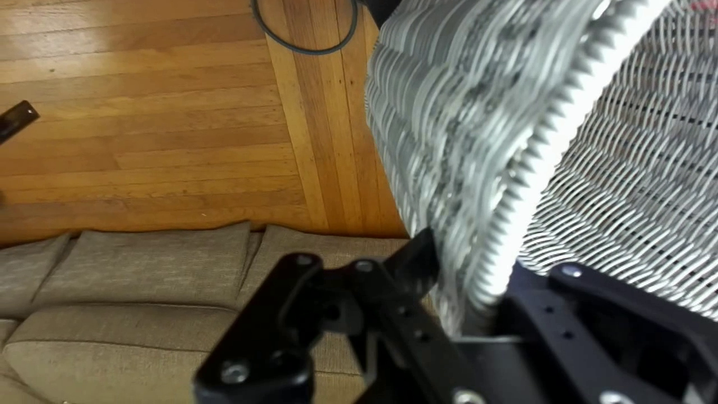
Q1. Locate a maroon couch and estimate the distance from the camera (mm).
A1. no maroon couch visible

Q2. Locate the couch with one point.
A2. 157,270

